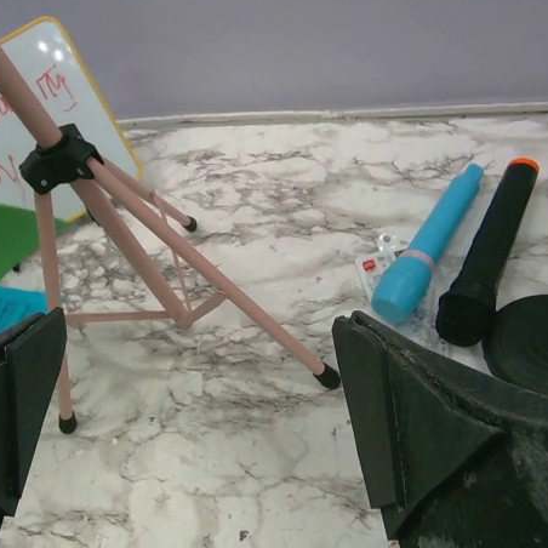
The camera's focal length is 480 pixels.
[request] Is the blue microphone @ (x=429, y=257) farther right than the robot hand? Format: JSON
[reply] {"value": true}
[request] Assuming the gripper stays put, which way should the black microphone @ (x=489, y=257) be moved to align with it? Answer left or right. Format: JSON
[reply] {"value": "left"}
